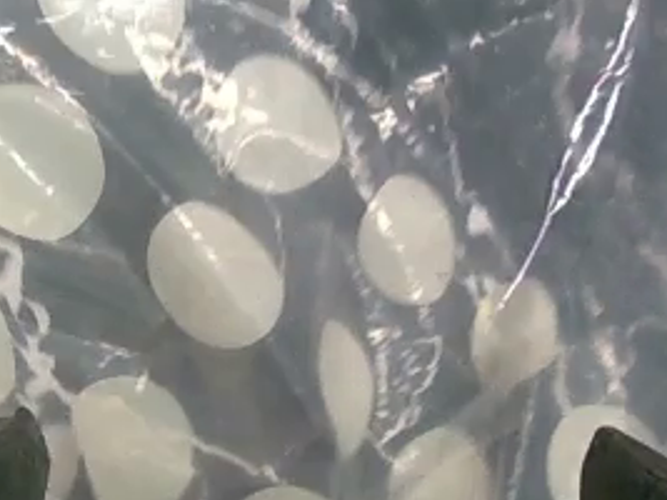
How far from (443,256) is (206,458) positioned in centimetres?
7.5

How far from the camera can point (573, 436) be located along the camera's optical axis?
24.9 centimetres

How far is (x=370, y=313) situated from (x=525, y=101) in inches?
2.81

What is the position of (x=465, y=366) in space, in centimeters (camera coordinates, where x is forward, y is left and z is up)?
(23.2, -3.1, -2.8)

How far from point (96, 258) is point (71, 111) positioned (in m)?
0.028

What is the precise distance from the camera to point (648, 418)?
0.264 meters

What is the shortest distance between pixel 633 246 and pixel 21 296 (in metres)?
0.164

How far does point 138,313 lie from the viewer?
19.0cm

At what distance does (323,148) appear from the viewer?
21.6 cm

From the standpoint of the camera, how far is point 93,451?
7.20 inches

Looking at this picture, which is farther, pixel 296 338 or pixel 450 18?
pixel 450 18

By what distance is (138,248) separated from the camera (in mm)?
191

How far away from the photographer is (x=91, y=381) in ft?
0.603

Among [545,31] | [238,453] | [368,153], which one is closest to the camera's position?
[238,453]

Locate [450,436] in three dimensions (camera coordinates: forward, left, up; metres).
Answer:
(0.228, -0.028, -0.044)

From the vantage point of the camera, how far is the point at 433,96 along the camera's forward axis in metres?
0.234

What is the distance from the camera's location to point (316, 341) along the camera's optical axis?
0.211m

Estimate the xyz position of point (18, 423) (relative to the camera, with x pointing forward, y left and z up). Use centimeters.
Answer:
(14.0, 4.6, -2.5)

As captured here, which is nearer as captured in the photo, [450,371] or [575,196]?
[450,371]

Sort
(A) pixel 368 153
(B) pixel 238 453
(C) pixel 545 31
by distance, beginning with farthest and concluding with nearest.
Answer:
1. (C) pixel 545 31
2. (A) pixel 368 153
3. (B) pixel 238 453

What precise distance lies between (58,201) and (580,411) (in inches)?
5.62

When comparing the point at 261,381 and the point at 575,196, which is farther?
the point at 575,196
